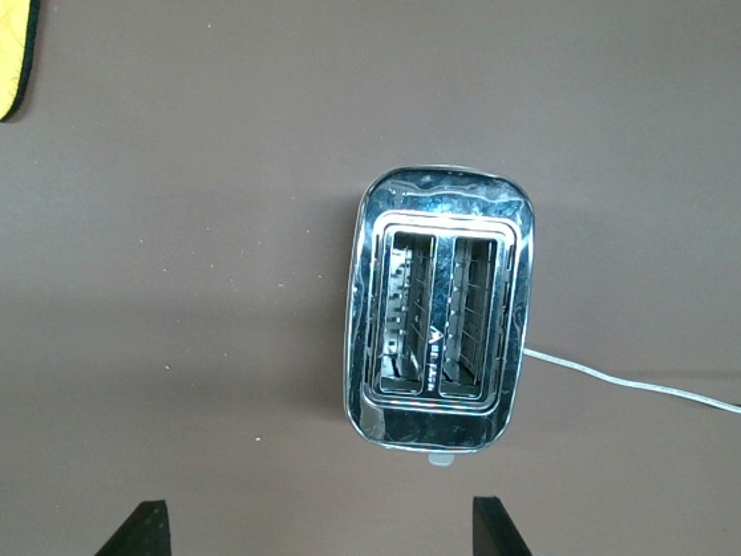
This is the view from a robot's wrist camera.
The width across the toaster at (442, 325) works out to 16 cm.
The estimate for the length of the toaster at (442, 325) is 25 cm.
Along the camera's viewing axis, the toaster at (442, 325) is 44 cm out.
